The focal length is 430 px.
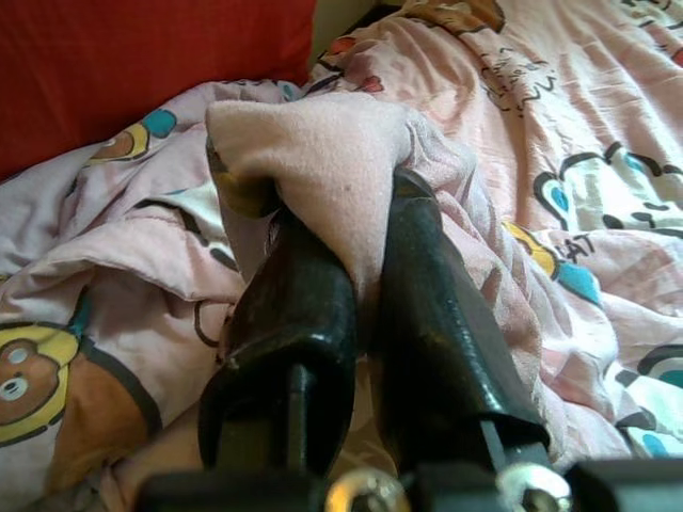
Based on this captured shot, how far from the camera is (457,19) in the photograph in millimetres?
674

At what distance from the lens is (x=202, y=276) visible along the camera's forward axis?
32.1cm

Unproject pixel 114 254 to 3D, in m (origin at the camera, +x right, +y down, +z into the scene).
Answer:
(-0.149, 0.002, 0.286)

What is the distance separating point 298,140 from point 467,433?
0.054 meters

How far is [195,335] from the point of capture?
0.308 m

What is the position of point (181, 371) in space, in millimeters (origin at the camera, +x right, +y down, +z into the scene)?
(-109, 84, 299)

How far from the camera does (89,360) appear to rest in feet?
0.931

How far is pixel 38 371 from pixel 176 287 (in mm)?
95

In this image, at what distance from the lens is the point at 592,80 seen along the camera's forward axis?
583 mm

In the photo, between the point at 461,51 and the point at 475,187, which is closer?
the point at 475,187

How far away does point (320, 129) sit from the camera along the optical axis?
0.067m

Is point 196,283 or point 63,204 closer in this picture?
point 196,283

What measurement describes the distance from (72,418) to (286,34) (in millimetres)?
521

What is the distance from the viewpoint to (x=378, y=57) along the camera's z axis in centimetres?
62.3

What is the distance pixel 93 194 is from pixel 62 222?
3.6 centimetres

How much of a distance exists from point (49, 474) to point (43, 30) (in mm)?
313

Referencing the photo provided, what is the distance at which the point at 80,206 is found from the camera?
36.5 cm

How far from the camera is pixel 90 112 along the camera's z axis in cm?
41.0

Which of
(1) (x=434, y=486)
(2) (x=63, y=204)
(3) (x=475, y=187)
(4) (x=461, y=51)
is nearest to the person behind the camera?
(1) (x=434, y=486)

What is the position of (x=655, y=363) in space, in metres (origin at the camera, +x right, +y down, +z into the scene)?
(0.255, 0.089, 0.335)

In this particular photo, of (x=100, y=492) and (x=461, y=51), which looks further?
(x=461, y=51)

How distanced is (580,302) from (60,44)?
44.8cm

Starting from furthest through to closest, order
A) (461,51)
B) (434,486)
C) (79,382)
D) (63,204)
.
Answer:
(461,51) > (63,204) > (79,382) > (434,486)
